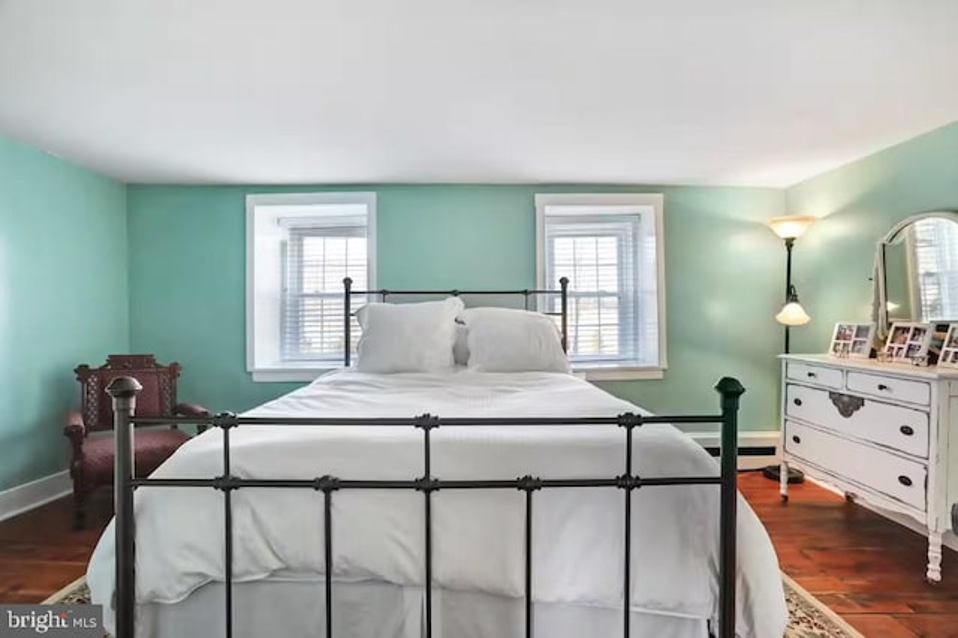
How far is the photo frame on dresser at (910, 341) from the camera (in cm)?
269.9
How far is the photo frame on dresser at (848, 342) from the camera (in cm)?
306.2
